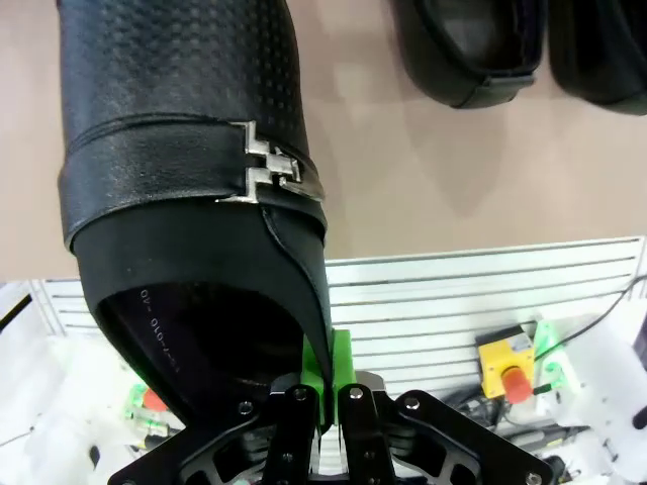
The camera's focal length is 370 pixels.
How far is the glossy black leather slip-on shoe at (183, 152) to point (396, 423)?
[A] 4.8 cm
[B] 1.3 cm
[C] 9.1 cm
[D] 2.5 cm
C
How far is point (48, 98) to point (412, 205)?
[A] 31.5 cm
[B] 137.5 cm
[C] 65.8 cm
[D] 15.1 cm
A
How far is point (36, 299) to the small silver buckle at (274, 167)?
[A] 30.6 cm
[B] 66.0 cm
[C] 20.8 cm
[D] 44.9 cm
B
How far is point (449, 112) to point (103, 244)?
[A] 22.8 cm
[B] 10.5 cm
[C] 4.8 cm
A
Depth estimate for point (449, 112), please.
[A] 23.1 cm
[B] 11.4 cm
A
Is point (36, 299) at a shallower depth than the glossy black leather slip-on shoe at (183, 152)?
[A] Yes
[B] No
B
